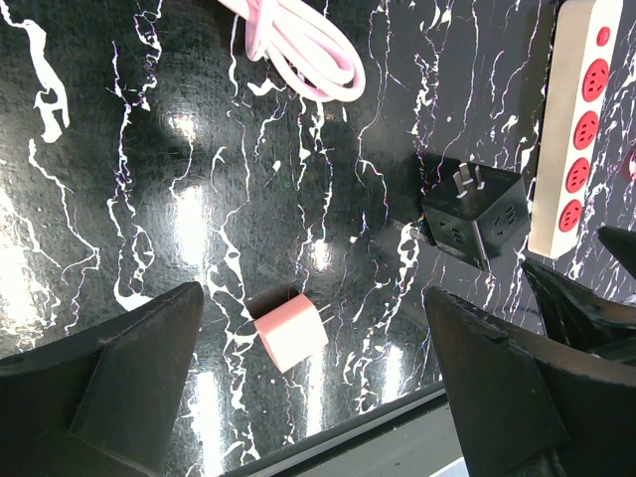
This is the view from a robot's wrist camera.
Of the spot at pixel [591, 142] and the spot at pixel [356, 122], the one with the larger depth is the spot at pixel [591, 142].
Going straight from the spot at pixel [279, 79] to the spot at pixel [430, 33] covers 4.9 inches.
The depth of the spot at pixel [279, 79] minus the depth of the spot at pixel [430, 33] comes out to -1.7 inches.
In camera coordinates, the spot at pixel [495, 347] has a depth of 3.6 inches.
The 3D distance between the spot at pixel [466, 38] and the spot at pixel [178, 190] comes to 9.5 inches.
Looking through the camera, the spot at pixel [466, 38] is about 11.6 inches away.
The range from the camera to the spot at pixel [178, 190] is 8.9 inches.
